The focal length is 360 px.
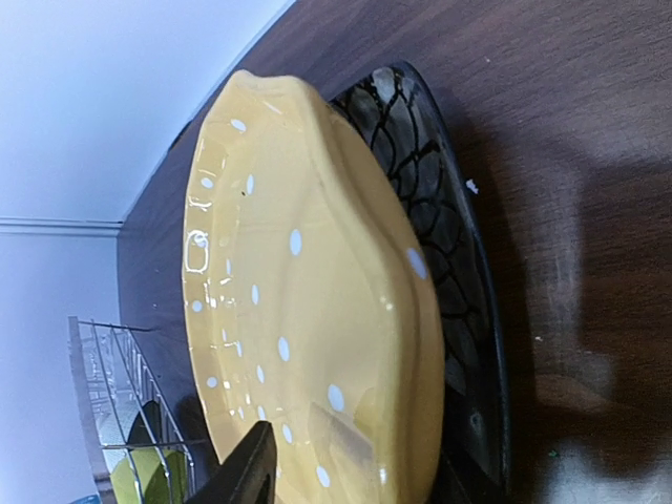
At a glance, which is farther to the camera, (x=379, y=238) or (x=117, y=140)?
(x=117, y=140)

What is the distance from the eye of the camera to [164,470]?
9.67 inches

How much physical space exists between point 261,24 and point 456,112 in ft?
0.643

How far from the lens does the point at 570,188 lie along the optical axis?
0.089 meters

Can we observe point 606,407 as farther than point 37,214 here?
No

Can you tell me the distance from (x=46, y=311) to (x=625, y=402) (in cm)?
88.8

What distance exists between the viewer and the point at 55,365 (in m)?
0.566

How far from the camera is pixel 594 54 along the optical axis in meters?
0.079

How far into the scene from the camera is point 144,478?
23.1 cm

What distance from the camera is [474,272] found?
0.282ft

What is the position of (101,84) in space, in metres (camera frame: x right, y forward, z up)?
(-0.239, 0.273, 0.164)

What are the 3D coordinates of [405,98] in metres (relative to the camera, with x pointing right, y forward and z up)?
(0.020, 0.101, 0.046)

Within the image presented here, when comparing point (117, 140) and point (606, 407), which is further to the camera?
point (117, 140)

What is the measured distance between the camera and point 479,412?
8.3 cm

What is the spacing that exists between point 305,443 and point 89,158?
0.491 metres

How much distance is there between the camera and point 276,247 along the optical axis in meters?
0.131

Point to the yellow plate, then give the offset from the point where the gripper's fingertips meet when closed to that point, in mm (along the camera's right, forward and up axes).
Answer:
[305, 273], offset (-13, 22, 47)

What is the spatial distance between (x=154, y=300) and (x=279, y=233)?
351 millimetres
